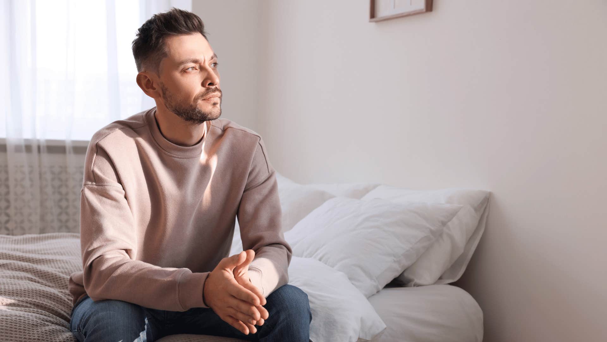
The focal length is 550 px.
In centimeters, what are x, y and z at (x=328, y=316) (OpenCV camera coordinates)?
(6, 33, 125)

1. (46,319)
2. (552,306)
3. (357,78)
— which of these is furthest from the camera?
(357,78)

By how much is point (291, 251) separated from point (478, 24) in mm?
977

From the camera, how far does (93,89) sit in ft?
10.7

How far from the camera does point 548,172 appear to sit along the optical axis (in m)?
1.53

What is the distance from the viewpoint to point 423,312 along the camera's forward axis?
152 centimetres

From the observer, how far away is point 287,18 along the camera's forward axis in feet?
10.0

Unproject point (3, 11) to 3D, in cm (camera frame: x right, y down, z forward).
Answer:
(-167, -89, 305)

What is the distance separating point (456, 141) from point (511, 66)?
0.32 meters

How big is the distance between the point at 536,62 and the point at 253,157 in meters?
0.85

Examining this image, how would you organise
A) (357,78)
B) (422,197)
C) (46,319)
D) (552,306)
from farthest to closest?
1. (357,78)
2. (422,197)
3. (552,306)
4. (46,319)

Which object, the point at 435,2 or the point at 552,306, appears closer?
the point at 552,306

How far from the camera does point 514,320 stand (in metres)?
1.67

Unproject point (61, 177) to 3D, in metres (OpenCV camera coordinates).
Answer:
(-1.42, 0.04, 3.21)

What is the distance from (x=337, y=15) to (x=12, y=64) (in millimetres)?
1855

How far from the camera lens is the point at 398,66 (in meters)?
2.14

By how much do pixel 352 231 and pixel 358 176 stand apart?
79 cm

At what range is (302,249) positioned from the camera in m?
1.71

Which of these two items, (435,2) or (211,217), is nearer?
(211,217)

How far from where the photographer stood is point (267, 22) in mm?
3318

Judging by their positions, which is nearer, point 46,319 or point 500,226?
point 46,319

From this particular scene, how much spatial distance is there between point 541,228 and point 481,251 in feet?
0.85

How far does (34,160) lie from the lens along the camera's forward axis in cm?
311
